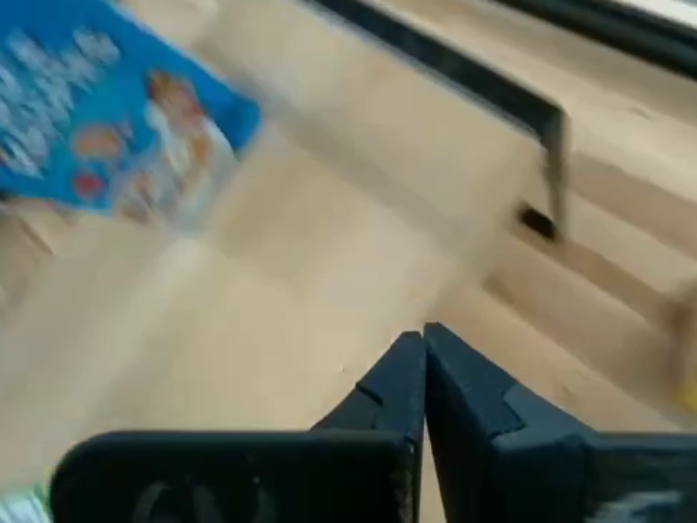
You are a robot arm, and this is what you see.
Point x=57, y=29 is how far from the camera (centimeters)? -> 15.0
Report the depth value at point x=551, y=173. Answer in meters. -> 0.180
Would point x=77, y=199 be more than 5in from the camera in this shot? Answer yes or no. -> Yes
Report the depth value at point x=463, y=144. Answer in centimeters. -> 18.8
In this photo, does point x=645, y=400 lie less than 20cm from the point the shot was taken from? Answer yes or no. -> No
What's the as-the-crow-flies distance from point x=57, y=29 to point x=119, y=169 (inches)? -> 2.2
